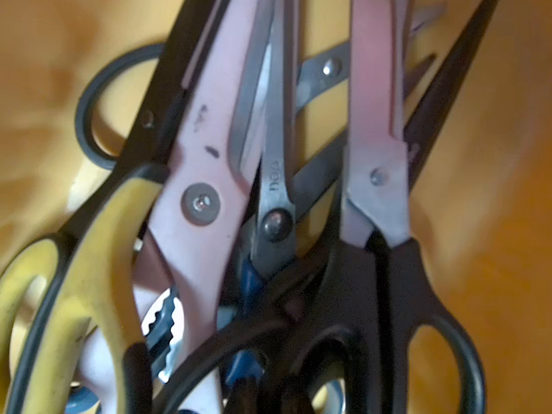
Range to the point at (462, 14) in inches? A rough figure will do.
~4 inches.

Tell me the distance from the camera to the point at (244, 323). Use inches. A rough figure will do.
~4 inches.

Tell me how far it is between the steel-bladed scissors seen at (201, 201) and the point at (212, 403). Use inches. A rough figure will do.
~2 inches.

The point at (389, 66) is how far from the point at (50, 402) in inches? A rough figure will do.
~5 inches.

